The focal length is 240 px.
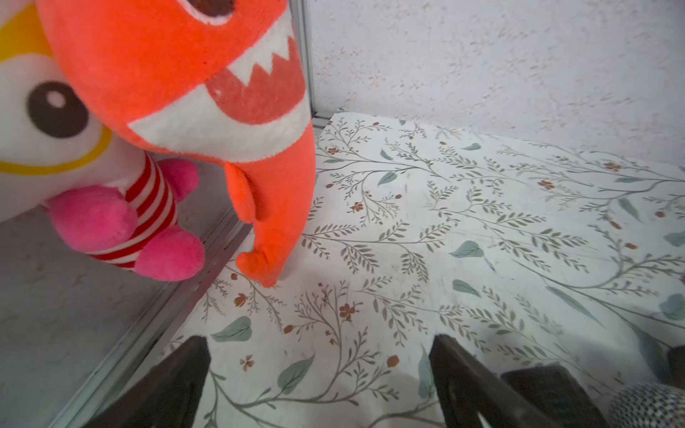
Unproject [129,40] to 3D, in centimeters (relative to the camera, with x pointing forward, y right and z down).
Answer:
(7.9, -6.5, -5.4)

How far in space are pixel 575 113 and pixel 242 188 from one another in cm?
41.5

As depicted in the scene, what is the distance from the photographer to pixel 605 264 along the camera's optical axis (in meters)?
0.21

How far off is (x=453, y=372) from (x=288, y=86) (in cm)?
13.3

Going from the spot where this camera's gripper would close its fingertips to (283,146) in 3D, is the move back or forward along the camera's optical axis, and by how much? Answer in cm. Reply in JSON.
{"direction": "forward", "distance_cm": 4.2}

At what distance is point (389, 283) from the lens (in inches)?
8.30

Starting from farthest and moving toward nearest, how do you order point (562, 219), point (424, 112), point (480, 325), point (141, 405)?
point (424, 112)
point (562, 219)
point (480, 325)
point (141, 405)

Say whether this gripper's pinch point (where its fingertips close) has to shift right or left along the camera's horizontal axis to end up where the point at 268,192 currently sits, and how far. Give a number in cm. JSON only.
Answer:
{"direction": "left", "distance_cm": 3.7}

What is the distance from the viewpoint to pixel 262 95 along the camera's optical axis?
11.2 cm

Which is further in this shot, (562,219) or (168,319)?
(562,219)

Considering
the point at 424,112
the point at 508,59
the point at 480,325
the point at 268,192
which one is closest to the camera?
the point at 268,192

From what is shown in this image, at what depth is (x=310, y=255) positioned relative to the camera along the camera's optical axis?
0.771 feet

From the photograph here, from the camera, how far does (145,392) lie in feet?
0.21

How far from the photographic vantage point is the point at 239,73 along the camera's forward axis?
101 millimetres

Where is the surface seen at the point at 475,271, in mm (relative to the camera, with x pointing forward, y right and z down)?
(211, 132, 50)

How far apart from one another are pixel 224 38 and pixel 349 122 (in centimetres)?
29.6

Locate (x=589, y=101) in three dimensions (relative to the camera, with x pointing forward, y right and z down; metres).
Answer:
(0.291, 0.322, -0.126)

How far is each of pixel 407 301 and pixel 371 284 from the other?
3.2cm

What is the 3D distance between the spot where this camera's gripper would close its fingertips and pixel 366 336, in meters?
0.10

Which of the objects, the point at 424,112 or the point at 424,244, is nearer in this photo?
the point at 424,244

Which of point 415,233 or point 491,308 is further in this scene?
point 415,233

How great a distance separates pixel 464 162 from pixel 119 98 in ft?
1.06

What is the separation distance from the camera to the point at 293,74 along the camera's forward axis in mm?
123

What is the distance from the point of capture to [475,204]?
254 mm

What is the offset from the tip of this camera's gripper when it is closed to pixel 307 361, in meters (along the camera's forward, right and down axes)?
(0.084, -0.014, 0.054)

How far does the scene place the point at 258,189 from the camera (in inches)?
5.99

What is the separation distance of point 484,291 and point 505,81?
26.7 centimetres
